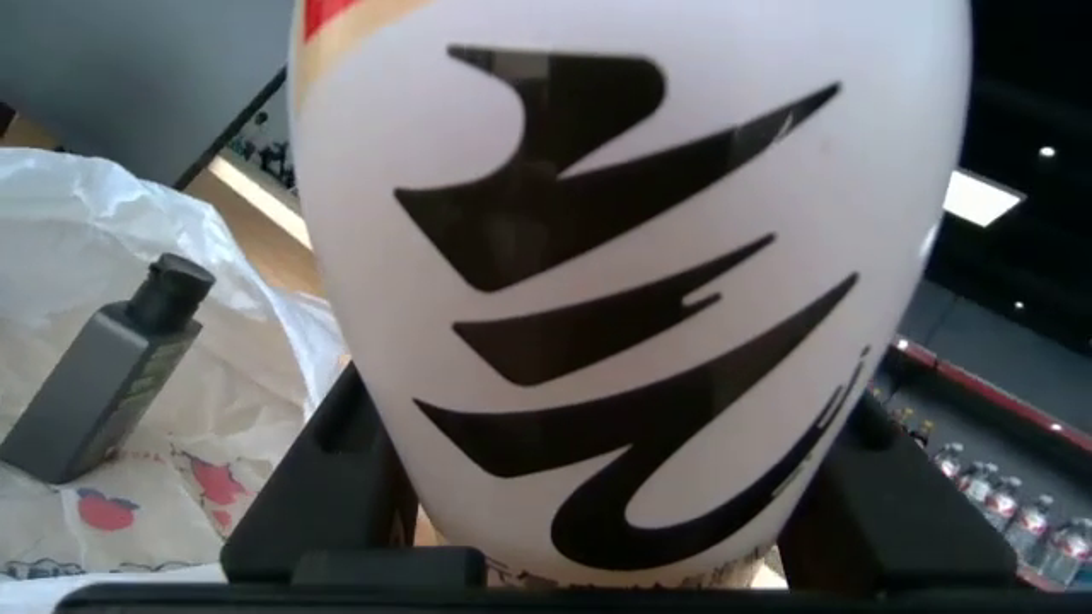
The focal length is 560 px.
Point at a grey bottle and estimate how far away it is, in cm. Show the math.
Pixel: (111, 365)
Endpoints: (72, 343), (152, 399)
Span in pixels = √((152 - 72)² + (399 - 343)²) = 98 px
True span ≈ 5.6 cm
Distance = focal length × true span / span in pixels = 560 × 5.6 / 98 = 32.0 cm
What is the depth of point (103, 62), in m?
0.619
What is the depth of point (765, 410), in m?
0.062
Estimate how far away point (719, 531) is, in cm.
7.2
